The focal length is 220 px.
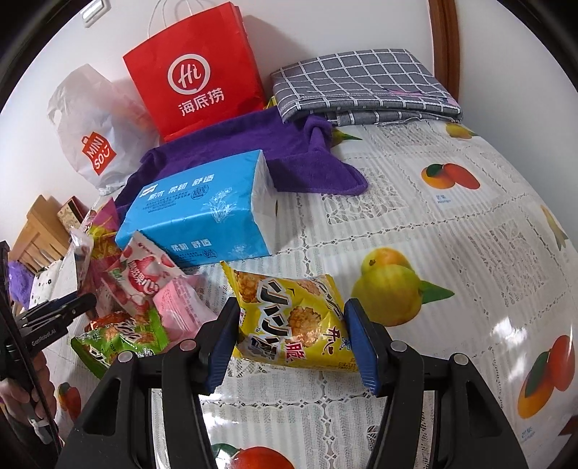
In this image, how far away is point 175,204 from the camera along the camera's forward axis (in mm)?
166

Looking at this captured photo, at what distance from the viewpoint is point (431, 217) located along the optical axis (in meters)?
0.18

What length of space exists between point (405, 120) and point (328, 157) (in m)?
0.21

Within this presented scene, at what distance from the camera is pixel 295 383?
0.392ft

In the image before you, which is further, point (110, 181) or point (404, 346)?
point (110, 181)

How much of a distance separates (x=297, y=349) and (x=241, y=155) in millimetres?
171

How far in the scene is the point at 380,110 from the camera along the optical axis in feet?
0.94

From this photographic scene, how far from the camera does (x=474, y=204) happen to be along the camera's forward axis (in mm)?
172

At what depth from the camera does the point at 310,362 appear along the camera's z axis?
0.305 ft

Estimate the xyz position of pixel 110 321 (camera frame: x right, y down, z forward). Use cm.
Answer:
(-17.3, 7.2, 14.9)

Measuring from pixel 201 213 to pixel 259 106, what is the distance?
31.4 cm

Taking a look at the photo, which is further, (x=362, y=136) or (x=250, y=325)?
(x=362, y=136)

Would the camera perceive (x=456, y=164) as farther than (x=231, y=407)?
Yes

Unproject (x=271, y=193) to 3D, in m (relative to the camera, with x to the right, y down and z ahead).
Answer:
(-0.022, -0.050, 0.210)

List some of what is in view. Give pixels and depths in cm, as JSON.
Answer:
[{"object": "yellow crinkled rice-cracker bag", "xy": [292, 321], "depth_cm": 9.6}, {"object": "fruit-print tablecloth", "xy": [451, 234], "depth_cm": 16.0}]

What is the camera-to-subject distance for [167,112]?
331mm

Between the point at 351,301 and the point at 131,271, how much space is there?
0.638ft

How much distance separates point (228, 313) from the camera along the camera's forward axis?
94 mm
